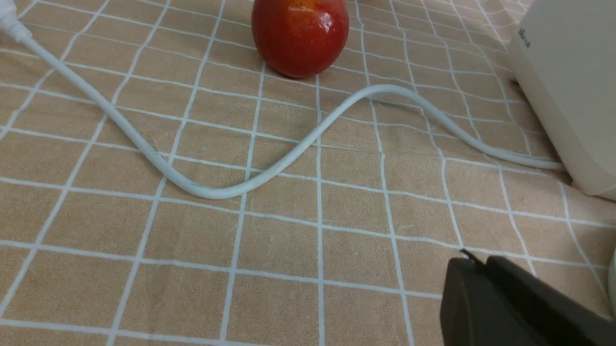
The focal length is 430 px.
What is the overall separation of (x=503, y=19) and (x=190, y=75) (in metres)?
0.513

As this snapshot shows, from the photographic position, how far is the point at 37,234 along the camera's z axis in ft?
0.644

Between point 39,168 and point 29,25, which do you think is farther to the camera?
point 29,25

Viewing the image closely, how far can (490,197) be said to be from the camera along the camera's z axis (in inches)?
12.88

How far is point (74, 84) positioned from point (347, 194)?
0.597ft

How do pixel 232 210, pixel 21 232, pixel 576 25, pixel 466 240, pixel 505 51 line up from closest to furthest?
pixel 21 232 < pixel 232 210 < pixel 466 240 < pixel 576 25 < pixel 505 51

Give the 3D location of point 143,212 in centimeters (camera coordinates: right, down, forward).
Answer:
(-8.6, 1.7, 22.2)

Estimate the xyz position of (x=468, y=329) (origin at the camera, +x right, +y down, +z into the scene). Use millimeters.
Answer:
(33, 31, 91)

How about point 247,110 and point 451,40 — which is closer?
point 247,110

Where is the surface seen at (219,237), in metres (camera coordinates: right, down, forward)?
(-0.048, 0.031, 0.227)

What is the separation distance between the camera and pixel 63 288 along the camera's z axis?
0.184 meters

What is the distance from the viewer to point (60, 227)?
0.662 feet

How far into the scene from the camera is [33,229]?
197mm

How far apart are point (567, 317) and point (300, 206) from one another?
0.599ft

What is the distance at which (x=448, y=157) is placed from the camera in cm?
34.7

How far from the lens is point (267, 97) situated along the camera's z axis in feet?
1.066

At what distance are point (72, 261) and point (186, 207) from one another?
5.9 cm

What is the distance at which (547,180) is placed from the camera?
1.167 ft

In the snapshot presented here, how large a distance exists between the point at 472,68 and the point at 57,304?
1.450 feet

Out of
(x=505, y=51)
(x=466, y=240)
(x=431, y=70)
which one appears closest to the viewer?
(x=466, y=240)

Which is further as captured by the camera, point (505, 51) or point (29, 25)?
point (505, 51)

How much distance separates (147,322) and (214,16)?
0.285 metres

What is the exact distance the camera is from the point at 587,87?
351 mm
